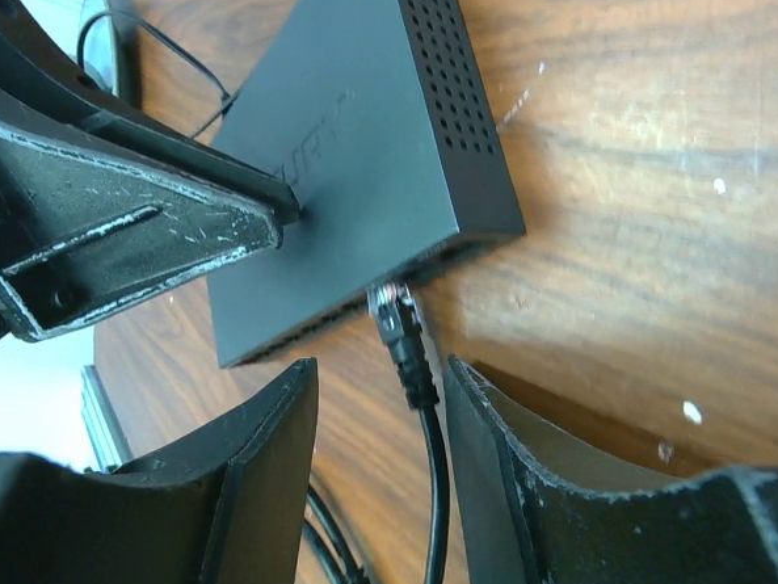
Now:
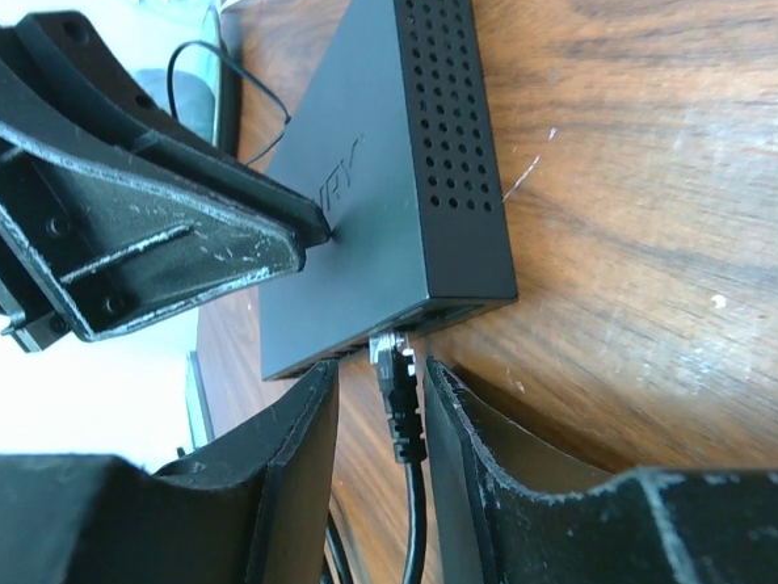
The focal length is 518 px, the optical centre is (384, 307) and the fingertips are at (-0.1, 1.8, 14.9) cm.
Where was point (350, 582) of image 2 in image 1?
[346, 548]
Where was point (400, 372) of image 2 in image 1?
[405, 320]
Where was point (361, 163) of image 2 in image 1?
[350, 117]
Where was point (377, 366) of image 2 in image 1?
[378, 318]
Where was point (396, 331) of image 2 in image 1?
[398, 281]
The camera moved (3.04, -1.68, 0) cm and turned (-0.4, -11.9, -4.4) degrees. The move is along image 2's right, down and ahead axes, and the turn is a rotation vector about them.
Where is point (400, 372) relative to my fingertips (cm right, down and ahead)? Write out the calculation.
Same point in image 1: (405, 320)
Lens distortion: small
With the camera's turn undone = (405, 320) rotated by (0.4, 11.9, 4.4) degrees = (514, 323)
Disparity in x = 514 - 400 = 114 px
Pixels from centre = 514 - 384 = 130 px
Depth = (focal length * move right - pixels from centre * move ahead) / disparity = (518 * 3.04 - 130 * 0) / 114 = (1574.72 - 0) / 114 = 1574.72 / 114 = 13.8 cm
Right of the camera = (x - centre x) * depth / focal length = (400 - 384) * 13.8 / 518 = 0.4 cm
Down from the camera = (y - centre y) * depth / focal length = (372 - 307) * 13.8 / 518 = 1.7 cm
Offset = (right, down, depth) - fingertips = (0.4, 1.7, 13.8) - (-0.1, 1.8, 14.9) = (0.5, -0.1, -1.1) cm
Would closing now pinch that exact spot? yes
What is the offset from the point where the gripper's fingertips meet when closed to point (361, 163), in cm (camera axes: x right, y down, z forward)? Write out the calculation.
Same point in image 1: (350, 117)
Lens distortion: small
With the camera's turn undone = (350, 117) rotated by (0.4, 11.9, 4.4) degrees = (473, 113)
Disparity in x = 473 - 361 = 112 px
Pixels from centre = 473 - 384 = 89 px
Depth = (focal length * move right - pixels from centre * move ahead) / disparity = (518 * 3.04 - 89 * 0) / 112 = (1574.72 - 0) / 112 = 1574.72 / 112 = 14.1 cm
Right of the camera = (x - centre x) * depth / focal length = (361 - 384) * 14.1 / 518 = -0.6 cm
Down from the camera = (y - centre y) * depth / focal length = (163 - 307) * 14.1 / 518 = -3.9 cm
Offset = (right, down, depth) - fingertips = (-0.6, -3.9, 14.1) - (-0.1, 1.8, 14.9) = (-0.5, -5.7, -0.8) cm
Would closing now pinch that exact spot? no
